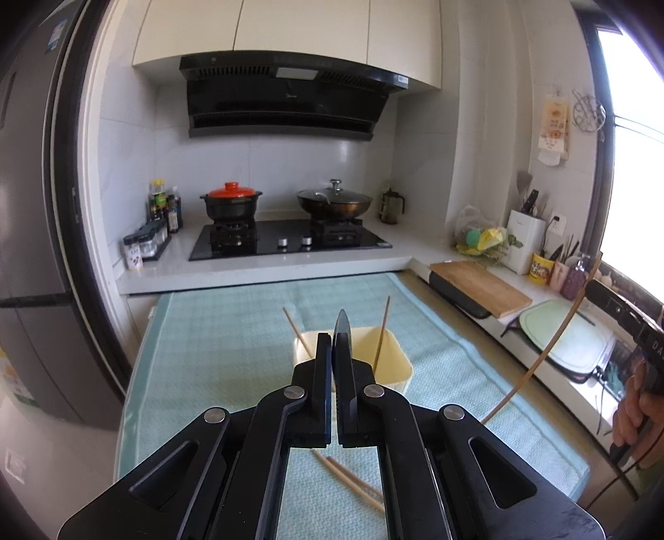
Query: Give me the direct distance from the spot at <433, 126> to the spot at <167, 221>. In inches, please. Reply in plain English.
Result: The actual distance between the spot at <433, 126> and the spot at <167, 221> is close to 51.2 inches.
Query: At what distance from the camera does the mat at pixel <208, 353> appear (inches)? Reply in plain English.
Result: Relative to the camera, the mat at pixel <208, 353> sits at a depth of 19.6 inches.
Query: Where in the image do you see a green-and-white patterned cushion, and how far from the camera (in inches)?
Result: I can't spot any green-and-white patterned cushion.
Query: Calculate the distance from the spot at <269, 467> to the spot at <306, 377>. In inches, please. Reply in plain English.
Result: A straight line from the spot at <269, 467> to the spot at <306, 377> would be 1.9 inches long.
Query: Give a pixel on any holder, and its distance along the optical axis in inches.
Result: <401, 366>, 14.7 inches
